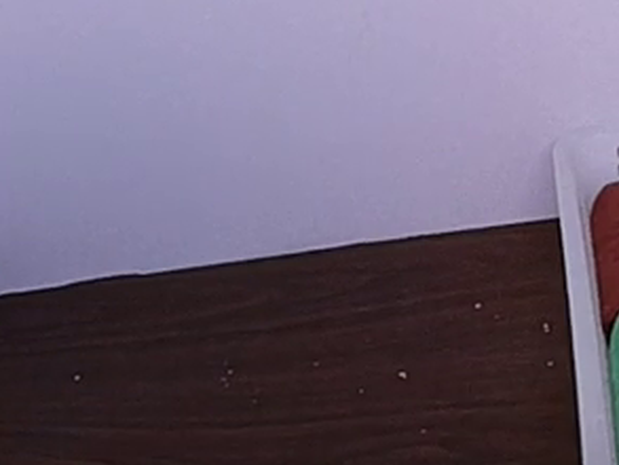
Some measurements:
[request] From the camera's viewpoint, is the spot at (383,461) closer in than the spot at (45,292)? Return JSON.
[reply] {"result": true}
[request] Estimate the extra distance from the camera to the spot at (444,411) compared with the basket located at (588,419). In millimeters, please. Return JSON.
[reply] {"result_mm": 153}
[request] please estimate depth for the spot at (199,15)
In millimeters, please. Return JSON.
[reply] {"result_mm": 529}
